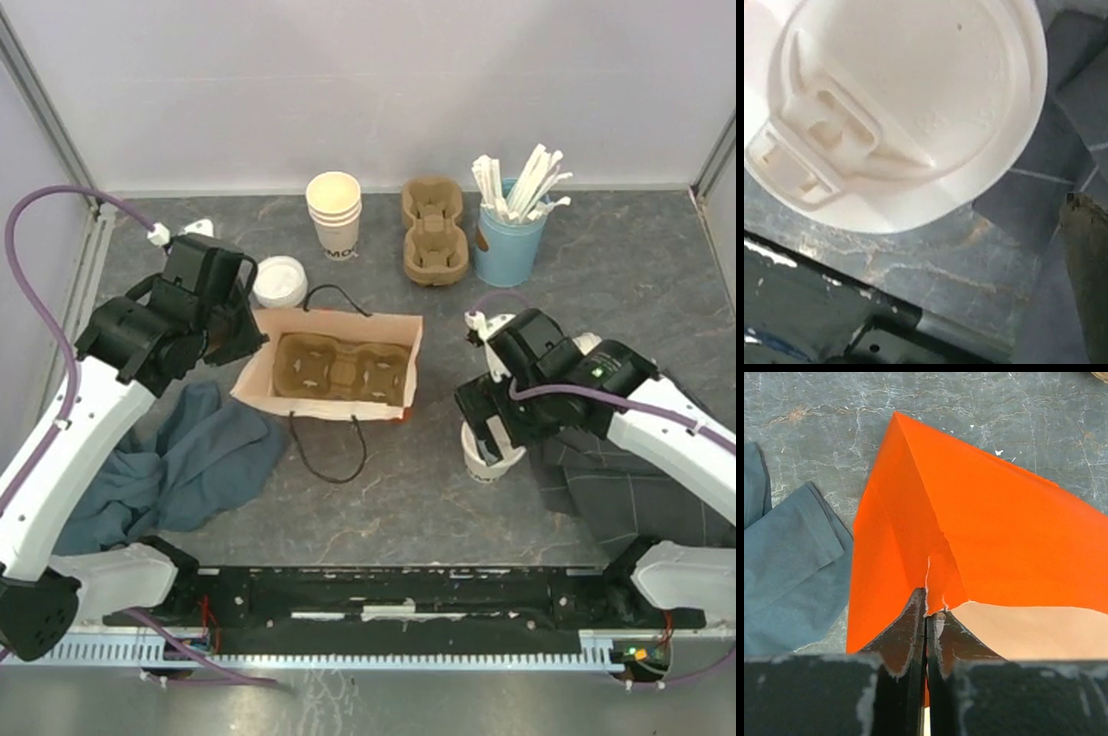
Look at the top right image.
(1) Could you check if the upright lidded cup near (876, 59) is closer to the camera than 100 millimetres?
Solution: no
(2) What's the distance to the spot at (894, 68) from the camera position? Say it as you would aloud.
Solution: one hundred forty-four millimetres
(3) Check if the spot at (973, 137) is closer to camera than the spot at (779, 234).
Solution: yes
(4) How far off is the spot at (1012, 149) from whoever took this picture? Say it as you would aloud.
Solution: one hundred sixty millimetres
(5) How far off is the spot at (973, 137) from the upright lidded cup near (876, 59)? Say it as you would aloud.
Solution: thirty-three millimetres
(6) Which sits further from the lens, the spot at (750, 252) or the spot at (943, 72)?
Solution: the spot at (750, 252)
